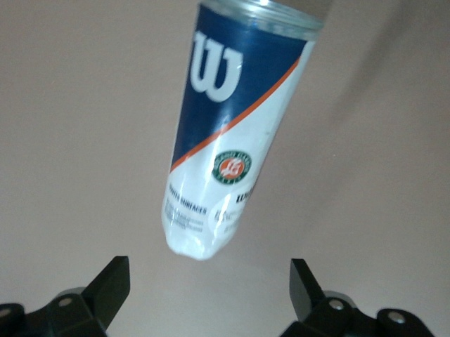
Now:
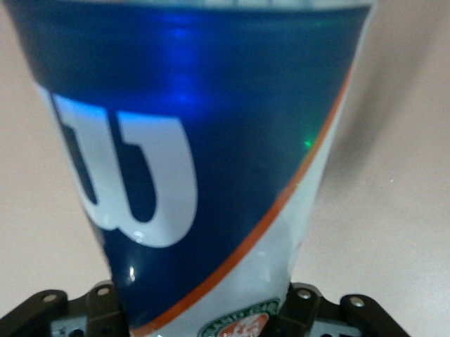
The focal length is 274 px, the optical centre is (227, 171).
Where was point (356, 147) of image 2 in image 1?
[318, 128]
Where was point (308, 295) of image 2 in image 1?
on the gripper
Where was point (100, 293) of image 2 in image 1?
on the gripper
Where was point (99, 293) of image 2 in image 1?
on the gripper
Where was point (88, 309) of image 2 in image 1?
on the gripper
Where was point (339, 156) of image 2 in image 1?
[308, 131]
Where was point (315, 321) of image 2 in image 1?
on the gripper
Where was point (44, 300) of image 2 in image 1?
on the gripper
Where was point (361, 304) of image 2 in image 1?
on the gripper
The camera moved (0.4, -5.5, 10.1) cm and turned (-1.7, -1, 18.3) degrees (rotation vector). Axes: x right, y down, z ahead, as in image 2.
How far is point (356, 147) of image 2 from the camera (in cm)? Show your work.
In image 1: (318, 128)
Lens distortion: small
Corrected for the turn = (318, 128) rotated by (1.7, 1, -18.3) degrees = (304, 92)
Parallax in y = 92 − 147 = -55 px
Pixels from centre = 92 − 171 = -79 px
Depth = (focal length × move down − pixels from centre × move ahead) / parallax = (274 × (-5.5) − (-79) × 10.1) / (-55) = (-1507 − (-797.9)) / (-55) = -709.1 / (-55) = 12.9 cm
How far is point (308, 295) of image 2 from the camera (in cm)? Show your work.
In image 1: it moves with the camera, so can't triangulate
Depth by eye ≈ 11.0 cm
